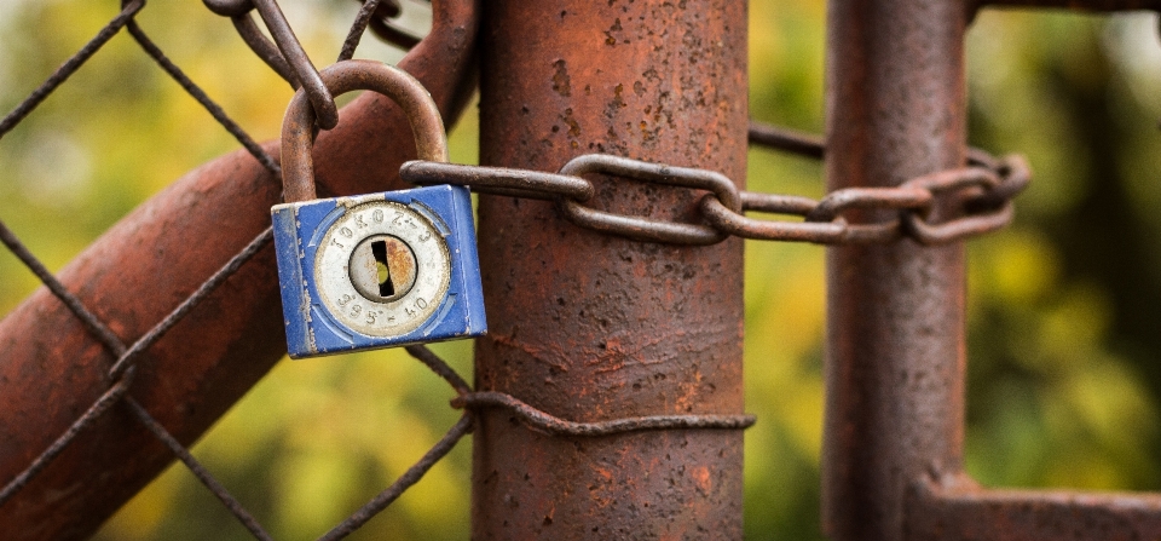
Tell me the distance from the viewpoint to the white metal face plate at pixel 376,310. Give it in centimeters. 28.3 cm.
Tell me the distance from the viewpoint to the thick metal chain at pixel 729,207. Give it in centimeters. 29.6 cm.
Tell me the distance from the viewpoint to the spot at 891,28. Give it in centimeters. 40.6 cm.
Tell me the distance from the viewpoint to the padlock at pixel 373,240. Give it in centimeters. 28.5 cm.
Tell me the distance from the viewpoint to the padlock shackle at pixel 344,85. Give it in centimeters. 28.8 cm.
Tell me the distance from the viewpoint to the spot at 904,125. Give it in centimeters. 40.6 cm.
